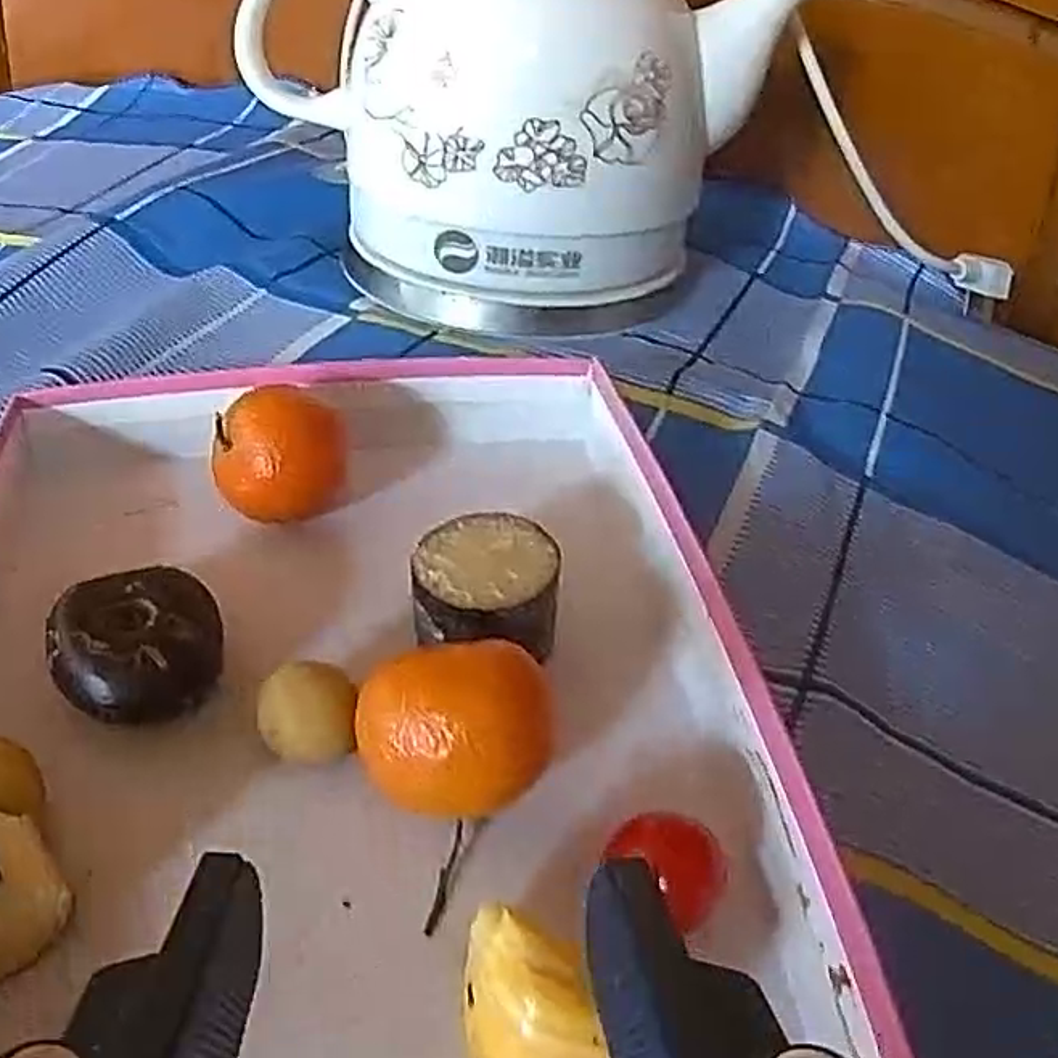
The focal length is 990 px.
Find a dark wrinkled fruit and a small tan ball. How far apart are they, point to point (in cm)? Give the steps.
Dark wrinkled fruit: at (134, 642), depth ≈ 21.5 cm
Small tan ball: at (307, 708), depth ≈ 21.5 cm
Gap in the image plane ≈ 4.2 cm
Depth gap = 21.5 - 21.5 = 0.0 cm
Total distance = sqrt(gap in the image plane^2 + depth gap^2) = sqrt(4.2^2 + 0.0^2) = 4.2 cm
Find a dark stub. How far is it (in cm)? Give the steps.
Position in the image: (486, 582)
Edges: (408, 567), (559, 593)
Span in the image = sqrt((559 - 408)^2 + (593 - 567)^2) = 153 px
True span ≈ 3.6 cm
Distance = focal length * true span / span in the image = 990 * 3.6 / 153 = 23.3 cm
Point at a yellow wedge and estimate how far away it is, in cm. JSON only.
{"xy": [526, 1013], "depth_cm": 15.3}
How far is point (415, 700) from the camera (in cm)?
19.2
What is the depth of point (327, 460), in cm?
26.7
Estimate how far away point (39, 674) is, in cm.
23.7
